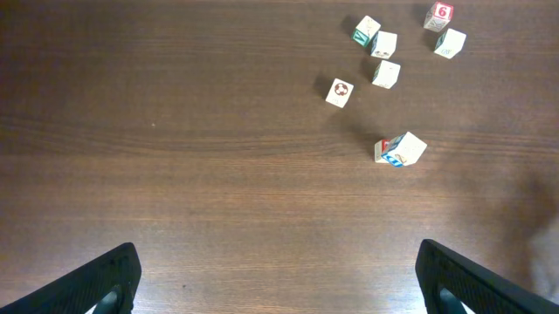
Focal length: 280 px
### What's the distance to the surface at <116, 136> from the camera position?
[a] 18 inches [b] 6 inches [c] 4 inches [d] 10 inches
[a] 18 inches

### So how far away from us is the surface at <65, 276> in this picture?
[a] 3 inches [b] 1 inch [c] 2 inches
[a] 3 inches

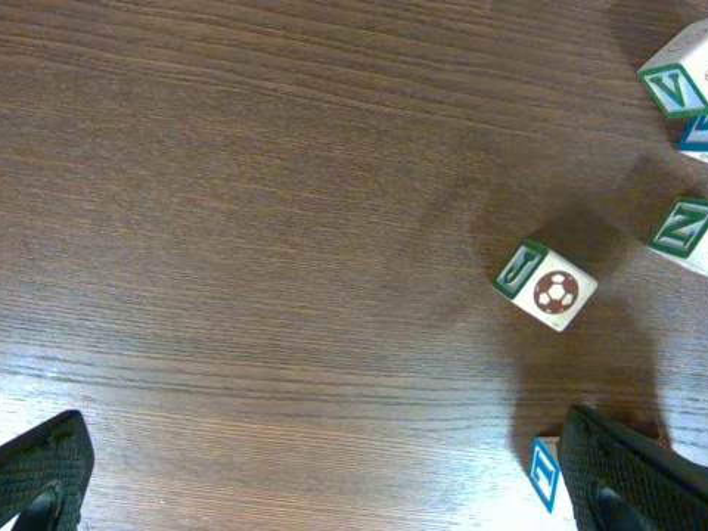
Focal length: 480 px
### What's the distance to the surface at <505, 74> from the camera position?
[a] 9 inches [b] 5 inches
[a] 9 inches

### So how far away from us is the surface at <99, 313> in this picture?
[a] 10 inches [b] 21 inches
[a] 10 inches

